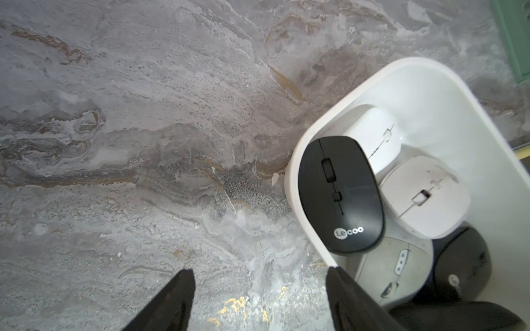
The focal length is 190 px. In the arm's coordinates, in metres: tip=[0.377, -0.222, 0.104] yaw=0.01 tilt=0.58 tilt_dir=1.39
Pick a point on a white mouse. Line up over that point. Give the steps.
White mouse: pixel (426, 194)
Spot straight below the gripper: (250, 234)
Offset right in the image ≈ 0.136 m
Offset up in the image ≈ 0.036 m
Image right, in the arm's axes = (cos(yaw), sin(yaw)) = (cos(0.01), sin(0.01)) = (1.000, 0.010)
Image up, in the arm's axes = (-sin(yaw), cos(yaw)) = (-0.010, 1.000)
Move = offset right · image right + offset up · image up = 0.136 · (1.000, 0.010) + 0.036 · (-0.010, 1.000) = (0.136, 0.037) m
Goal = tip + move = (0.377, -0.222) + (0.136, 0.037) = (0.513, -0.185) m
Length of the move = √(0.136² + 0.037²) = 0.141 m
Already lined up (within 0.02 m)? 0.141 ≥ 0.02, so no
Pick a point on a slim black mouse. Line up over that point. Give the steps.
Slim black mouse: pixel (337, 185)
Spot straight below the gripper: (250, 234)
Offset right in the image ≈ 0.059 m
Offset up in the image ≈ 0.042 m
Image right, in the arm's axes = (cos(yaw), sin(yaw)) = (cos(0.01), sin(0.01)) = (1.000, 0.010)
Image up, in the arm's axes = (-sin(yaw), cos(yaw)) = (-0.010, 1.000)
Move = offset right · image right + offset up · image up = 0.059 · (1.000, 0.010) + 0.042 · (-0.010, 1.000) = (0.059, 0.043) m
Goal = tip + move = (0.377, -0.222) + (0.059, 0.043) = (0.436, -0.179) m
Length of the move = √(0.059² + 0.043²) = 0.073 m
Already lined up (within 0.02 m)? 0.073 ≥ 0.02, so no
